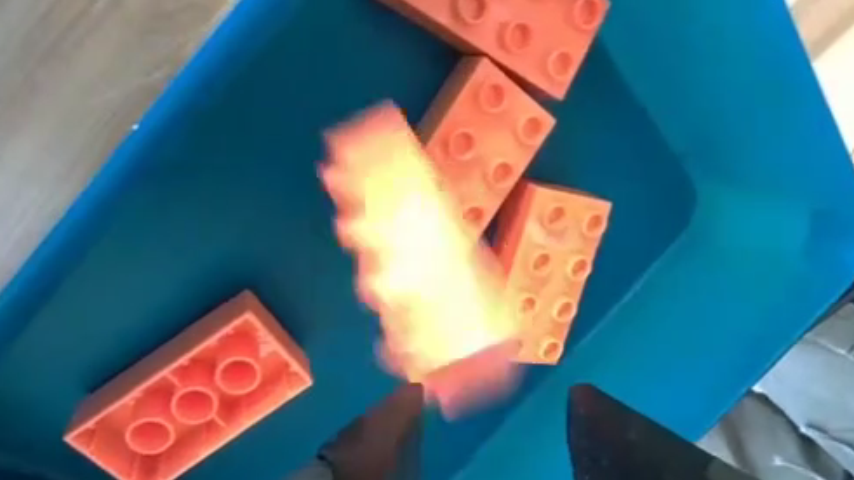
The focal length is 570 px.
Hey, how wide's the red block at (226, 373)?
Options: 6.5 cm | 3.6 cm
Answer:
3.6 cm
closer to camera: the red block at (226, 373) or the blue tray at (694, 136)?
Options: the red block | the blue tray
Answer:
the red block
Give me the direct distance from the red block at (226, 373) to the blue tray at (694, 136).
Options: 18.4 cm | 26.2 cm
Answer:
18.4 cm
